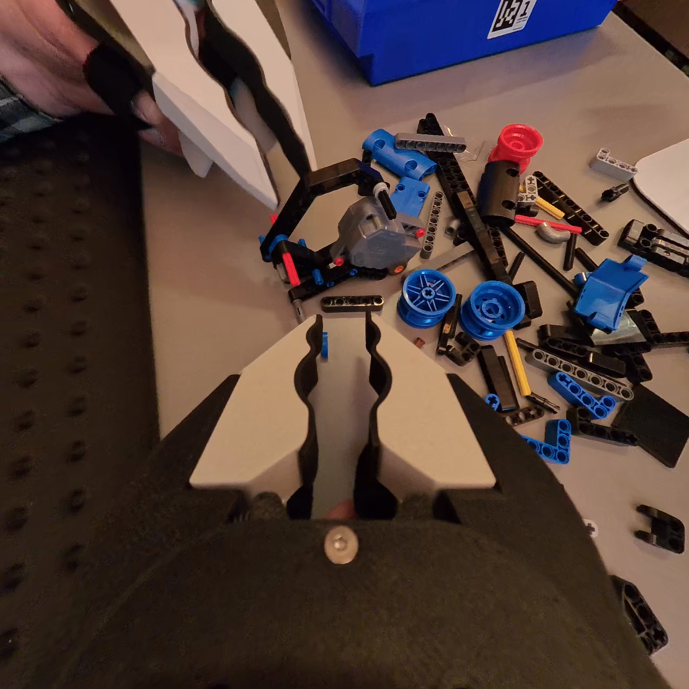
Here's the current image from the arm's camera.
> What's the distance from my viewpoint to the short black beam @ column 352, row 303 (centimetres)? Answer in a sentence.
From where the picture was taken, the short black beam @ column 352, row 303 is about 18.3cm away.
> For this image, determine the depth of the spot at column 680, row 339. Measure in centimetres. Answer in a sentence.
Along the camera's viewing axis, the spot at column 680, row 339 is 16.9cm out.
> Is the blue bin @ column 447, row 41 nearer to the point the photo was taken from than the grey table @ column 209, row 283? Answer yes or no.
no
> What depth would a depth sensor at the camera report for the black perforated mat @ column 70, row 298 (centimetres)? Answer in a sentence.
From where the picture was taken, the black perforated mat @ column 70, row 298 is about 16.2cm away.
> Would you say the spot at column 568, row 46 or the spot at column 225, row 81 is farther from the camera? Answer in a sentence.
In this photo, of the spot at column 568, row 46 and the spot at column 225, row 81, the more distant one is the spot at column 568, row 46.
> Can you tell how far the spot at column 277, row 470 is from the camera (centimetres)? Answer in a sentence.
The camera is separated from the spot at column 277, row 470 by 6.6cm.
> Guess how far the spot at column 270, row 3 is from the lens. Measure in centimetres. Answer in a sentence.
The estimated depth of the spot at column 270, row 3 from the camera is 14.8cm.
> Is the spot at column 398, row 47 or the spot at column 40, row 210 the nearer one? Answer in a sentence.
Measured from the camera, the closer of the spot at column 398, row 47 and the spot at column 40, row 210 is the spot at column 40, row 210.
